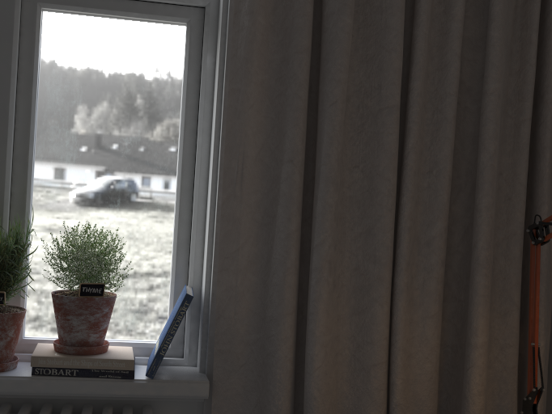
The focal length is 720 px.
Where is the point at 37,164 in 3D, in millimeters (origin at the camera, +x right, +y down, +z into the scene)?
(-607, -108, 1811)

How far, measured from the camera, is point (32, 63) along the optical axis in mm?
1785

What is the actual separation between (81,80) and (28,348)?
69 cm

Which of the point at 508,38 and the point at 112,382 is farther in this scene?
the point at 508,38

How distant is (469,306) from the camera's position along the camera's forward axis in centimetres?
173

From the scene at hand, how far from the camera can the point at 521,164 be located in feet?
5.89

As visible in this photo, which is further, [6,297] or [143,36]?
[143,36]

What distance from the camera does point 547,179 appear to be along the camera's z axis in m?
1.78

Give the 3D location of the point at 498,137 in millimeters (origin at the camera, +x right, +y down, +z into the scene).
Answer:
(537, -168, 1756)

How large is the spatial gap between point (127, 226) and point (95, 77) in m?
0.39

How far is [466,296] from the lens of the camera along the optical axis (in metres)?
1.79

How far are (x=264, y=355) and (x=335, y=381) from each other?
0.59 feet

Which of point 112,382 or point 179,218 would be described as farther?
point 179,218

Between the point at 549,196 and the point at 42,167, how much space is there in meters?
1.27

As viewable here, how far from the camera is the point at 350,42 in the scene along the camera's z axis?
66.4 inches

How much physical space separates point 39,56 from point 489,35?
1112mm

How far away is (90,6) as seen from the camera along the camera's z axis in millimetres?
1812

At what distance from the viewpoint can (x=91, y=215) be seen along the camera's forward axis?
6.02ft

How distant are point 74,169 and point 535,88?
46.9 inches

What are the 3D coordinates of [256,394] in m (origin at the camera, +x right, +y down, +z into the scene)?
(-0.05, 0.45, 1.71)

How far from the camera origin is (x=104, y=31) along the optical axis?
184 cm
